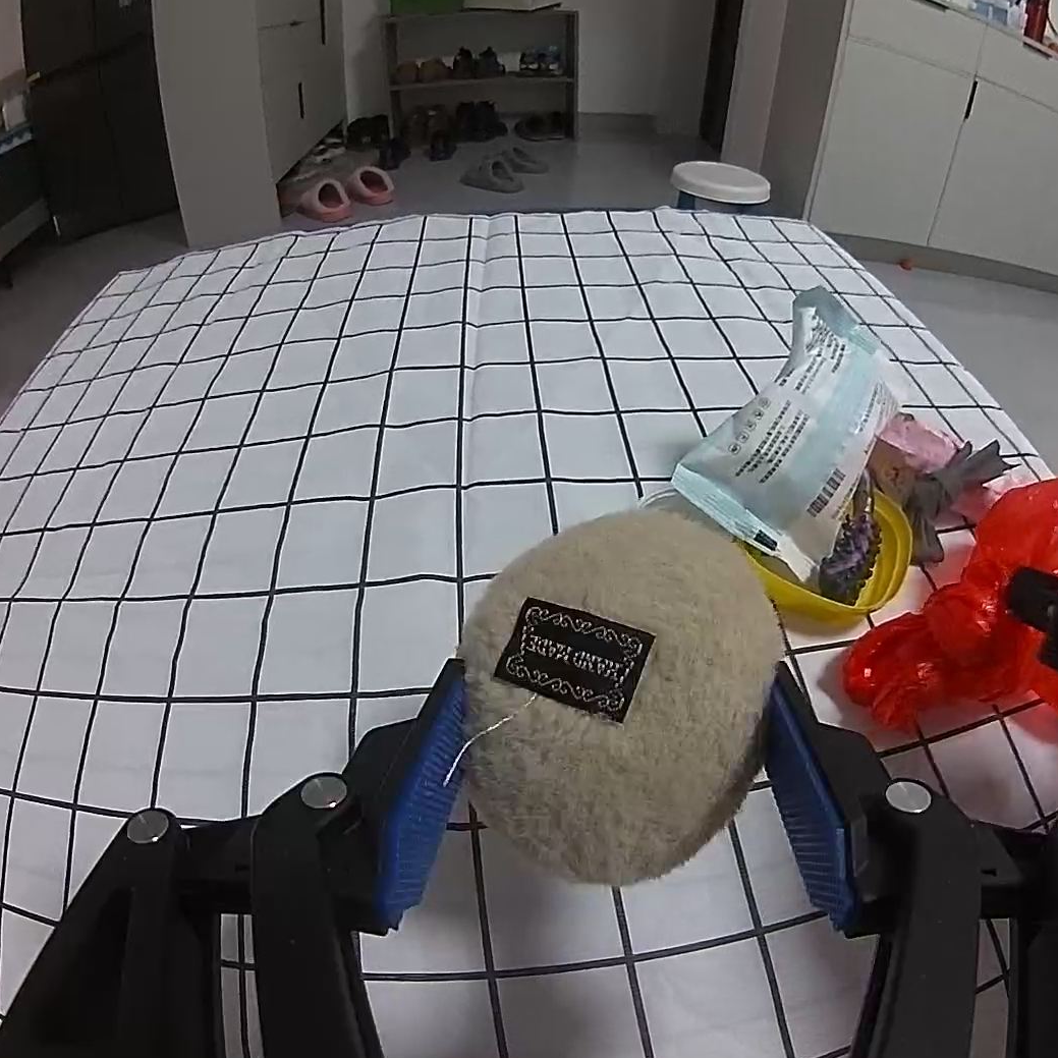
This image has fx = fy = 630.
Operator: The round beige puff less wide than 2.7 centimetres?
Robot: No.
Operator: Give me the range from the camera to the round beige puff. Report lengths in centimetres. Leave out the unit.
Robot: 9.6
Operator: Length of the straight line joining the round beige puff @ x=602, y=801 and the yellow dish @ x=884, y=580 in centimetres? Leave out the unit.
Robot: 17.6
